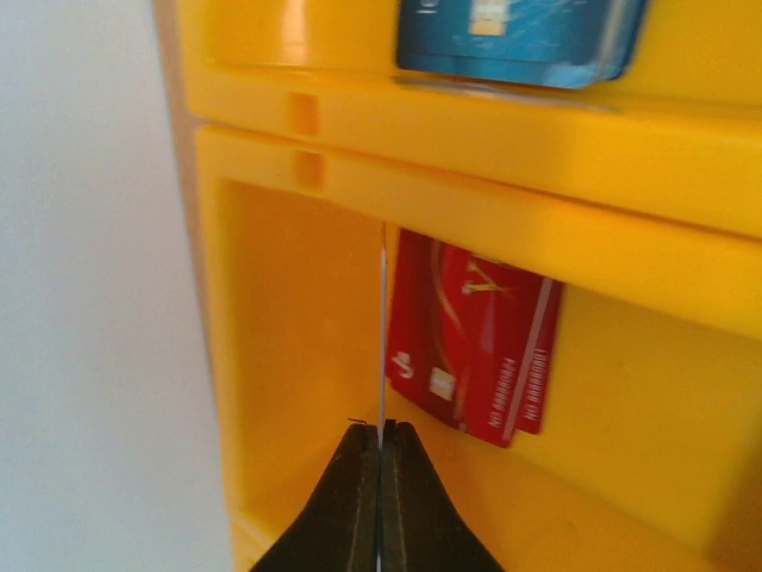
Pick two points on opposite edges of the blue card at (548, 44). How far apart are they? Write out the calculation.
Physical size ≈ 5.9 cm
Edges: (397, 44), (636, 44)
Size in pixels = 636 − 397 = 239 px
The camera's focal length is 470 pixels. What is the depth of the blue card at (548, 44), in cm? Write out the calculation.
Depth = focal length × physical size / size in pixels = 470 × 5.9 / 239 = 11.6 cm
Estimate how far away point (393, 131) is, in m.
0.073
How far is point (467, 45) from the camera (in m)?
0.116
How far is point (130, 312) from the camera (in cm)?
24.2
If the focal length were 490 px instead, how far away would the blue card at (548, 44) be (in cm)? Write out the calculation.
Depth = focal length × physical size / size in pixels = 490 × 5.9 / 239 = 12.1 cm
